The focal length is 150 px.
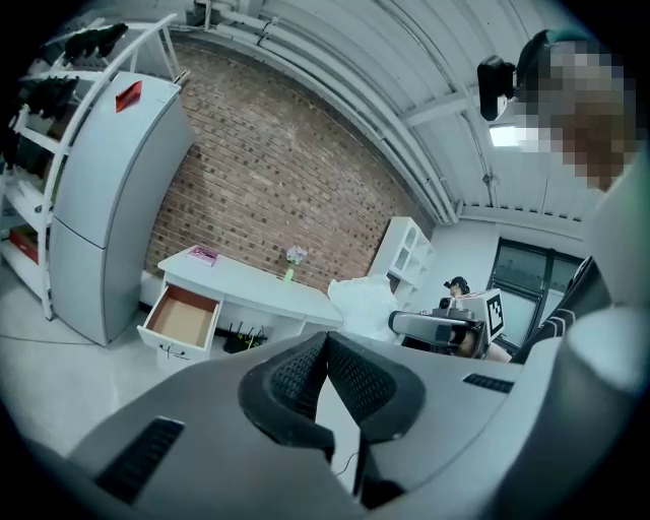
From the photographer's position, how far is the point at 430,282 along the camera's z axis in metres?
2.431

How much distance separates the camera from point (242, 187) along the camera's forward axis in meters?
1.167

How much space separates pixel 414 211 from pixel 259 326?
9.313 feet

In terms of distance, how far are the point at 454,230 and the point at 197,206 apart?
12.547 feet

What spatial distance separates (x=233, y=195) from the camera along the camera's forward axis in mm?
1148

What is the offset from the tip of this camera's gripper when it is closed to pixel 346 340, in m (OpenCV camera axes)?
(0.006, 0.000, -0.016)

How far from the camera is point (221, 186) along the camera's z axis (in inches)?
42.67

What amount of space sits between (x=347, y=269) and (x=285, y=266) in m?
0.787

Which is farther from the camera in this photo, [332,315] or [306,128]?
[306,128]

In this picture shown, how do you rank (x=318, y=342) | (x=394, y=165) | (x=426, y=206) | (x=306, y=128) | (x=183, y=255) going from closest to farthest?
(x=318, y=342) → (x=183, y=255) → (x=306, y=128) → (x=394, y=165) → (x=426, y=206)

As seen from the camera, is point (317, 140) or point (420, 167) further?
point (420, 167)

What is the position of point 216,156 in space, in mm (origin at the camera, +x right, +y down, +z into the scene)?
(-919, -874, 997)

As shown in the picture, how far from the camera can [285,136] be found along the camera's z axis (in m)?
1.216

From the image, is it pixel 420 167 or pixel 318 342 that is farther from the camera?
pixel 420 167

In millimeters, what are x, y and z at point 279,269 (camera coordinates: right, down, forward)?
(-453, 101, 1495)

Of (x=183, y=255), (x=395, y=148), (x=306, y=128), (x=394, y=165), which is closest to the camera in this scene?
(x=183, y=255)

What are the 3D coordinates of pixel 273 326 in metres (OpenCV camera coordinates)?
(-0.536, 0.701, 1.482)

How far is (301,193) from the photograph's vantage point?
4.685 ft

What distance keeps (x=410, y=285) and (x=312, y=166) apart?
2.170 meters

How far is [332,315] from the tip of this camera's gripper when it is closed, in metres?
1.111

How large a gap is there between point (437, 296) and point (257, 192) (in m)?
2.974

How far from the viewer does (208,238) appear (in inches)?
44.29

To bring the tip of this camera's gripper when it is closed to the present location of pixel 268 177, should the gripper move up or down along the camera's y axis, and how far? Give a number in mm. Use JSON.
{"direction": "up", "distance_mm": 803}

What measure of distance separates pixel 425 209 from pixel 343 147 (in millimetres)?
1975

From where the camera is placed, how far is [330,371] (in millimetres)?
97

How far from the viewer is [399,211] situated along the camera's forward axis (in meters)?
2.164

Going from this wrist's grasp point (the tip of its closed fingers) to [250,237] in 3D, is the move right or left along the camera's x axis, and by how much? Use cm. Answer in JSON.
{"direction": "left", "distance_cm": 68.3}
